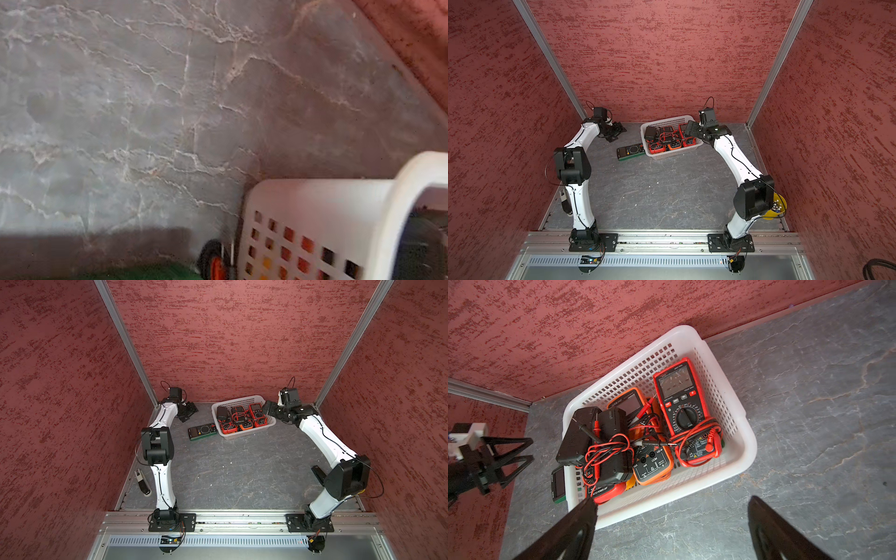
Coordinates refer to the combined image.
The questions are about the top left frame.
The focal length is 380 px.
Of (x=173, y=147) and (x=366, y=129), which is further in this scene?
(x=366, y=129)

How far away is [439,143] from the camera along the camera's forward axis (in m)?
0.478

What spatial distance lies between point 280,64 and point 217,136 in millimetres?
70

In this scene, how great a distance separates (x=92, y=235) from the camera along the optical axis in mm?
198

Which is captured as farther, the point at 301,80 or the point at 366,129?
the point at 366,129

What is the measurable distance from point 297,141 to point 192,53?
0.119 m

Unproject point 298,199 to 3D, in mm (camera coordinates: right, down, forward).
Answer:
(38, 30, 235)

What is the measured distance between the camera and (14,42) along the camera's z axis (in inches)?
6.04

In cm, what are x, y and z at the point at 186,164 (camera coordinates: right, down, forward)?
(-2.5, 1.4, 23.8)

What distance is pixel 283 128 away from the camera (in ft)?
0.973

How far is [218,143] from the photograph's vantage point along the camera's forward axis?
254 millimetres

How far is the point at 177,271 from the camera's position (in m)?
0.225

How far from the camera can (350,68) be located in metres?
0.343

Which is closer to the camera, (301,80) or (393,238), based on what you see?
(393,238)

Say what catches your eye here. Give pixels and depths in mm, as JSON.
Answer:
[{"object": "basket", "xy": [377, 257], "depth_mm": 175}]

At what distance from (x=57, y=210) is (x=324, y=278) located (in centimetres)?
13.6

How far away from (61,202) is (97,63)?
0.068 m

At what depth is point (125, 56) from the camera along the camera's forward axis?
0.196 meters
